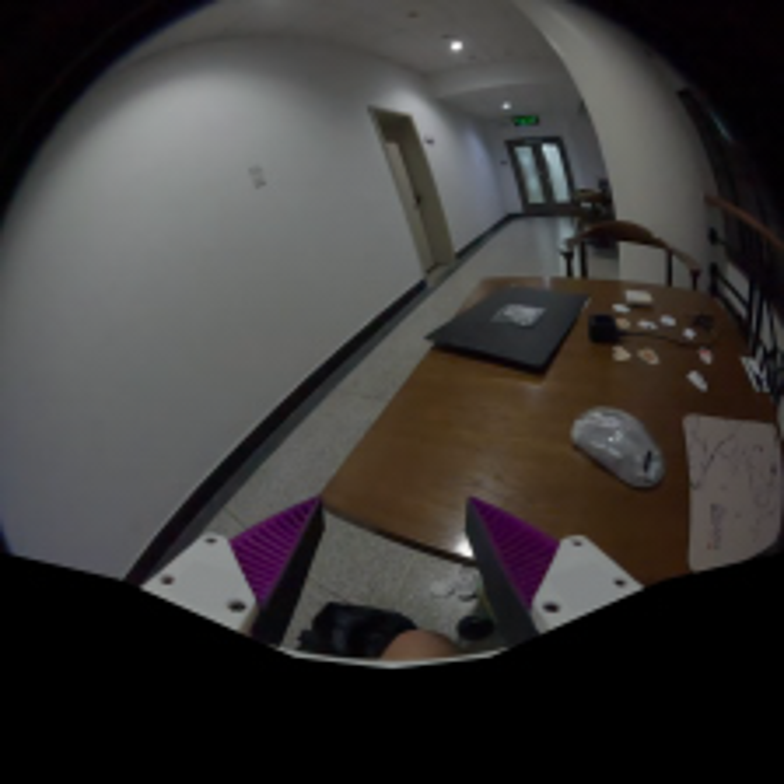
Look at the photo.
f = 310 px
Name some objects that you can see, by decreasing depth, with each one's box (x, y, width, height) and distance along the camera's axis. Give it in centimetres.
- glass double door: [508, 136, 66, 81]; 464.5 cm
- wooden chair: [560, 220, 144, 70]; 93.2 cm
- small white object: [430, 581, 25, 17]; 91.2 cm
- small white object: [455, 567, 25, 35]; 88.9 cm
- black bag: [298, 602, 118, 56]; 67.1 cm
- clear plastic bag: [494, 304, 52, 22]; 55.6 cm
- black laptop: [427, 287, 161, 84]; 50.5 cm
- black power adapter: [588, 315, 32, 28]; 40.6 cm
- clear plastic bag: [570, 410, 95, 76]; 25.0 cm
- small white object: [532, 536, 108, 98]; 6.8 cm
- small white object: [144, 532, 115, 102]; 6.7 cm

